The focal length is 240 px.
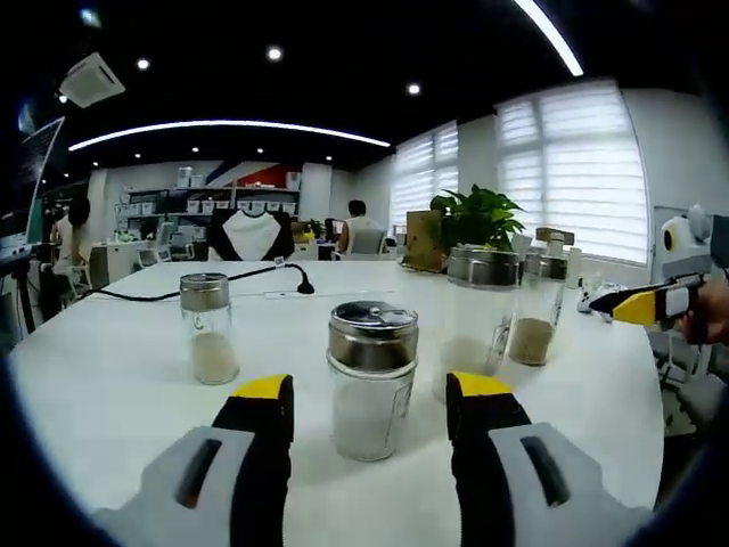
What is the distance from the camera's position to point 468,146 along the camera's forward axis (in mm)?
2604

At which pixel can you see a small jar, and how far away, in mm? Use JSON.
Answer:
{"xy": [209, 327], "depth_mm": 148}

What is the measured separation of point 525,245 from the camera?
3.814ft

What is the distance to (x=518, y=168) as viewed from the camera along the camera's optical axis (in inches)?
81.16

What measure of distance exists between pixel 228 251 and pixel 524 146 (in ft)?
9.24

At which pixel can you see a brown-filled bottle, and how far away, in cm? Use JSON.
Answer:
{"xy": [537, 308], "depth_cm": 20.6}

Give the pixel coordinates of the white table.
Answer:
[114, 389]

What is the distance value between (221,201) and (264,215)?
396.1cm

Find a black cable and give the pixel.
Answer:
[304, 287]

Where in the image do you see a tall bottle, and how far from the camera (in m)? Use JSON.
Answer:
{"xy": [482, 312], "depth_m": 0.145}

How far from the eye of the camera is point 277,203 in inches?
178.47

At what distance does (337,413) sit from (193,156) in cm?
574.0

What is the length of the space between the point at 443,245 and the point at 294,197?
14.854 feet

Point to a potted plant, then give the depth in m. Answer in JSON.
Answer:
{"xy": [475, 218], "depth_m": 0.772}

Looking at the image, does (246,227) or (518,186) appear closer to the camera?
(246,227)

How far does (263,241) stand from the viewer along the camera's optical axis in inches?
45.00

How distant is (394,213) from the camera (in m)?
4.21

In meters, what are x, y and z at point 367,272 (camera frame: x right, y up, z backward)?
(-0.019, -0.006, -0.835)

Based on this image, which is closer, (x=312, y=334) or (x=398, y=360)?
(x=398, y=360)

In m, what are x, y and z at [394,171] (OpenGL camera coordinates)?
(0.412, 1.866, -4.212)

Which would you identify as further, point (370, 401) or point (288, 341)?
point (288, 341)

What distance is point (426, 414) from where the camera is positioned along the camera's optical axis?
0.501 ft

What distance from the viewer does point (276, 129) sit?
12.079 feet
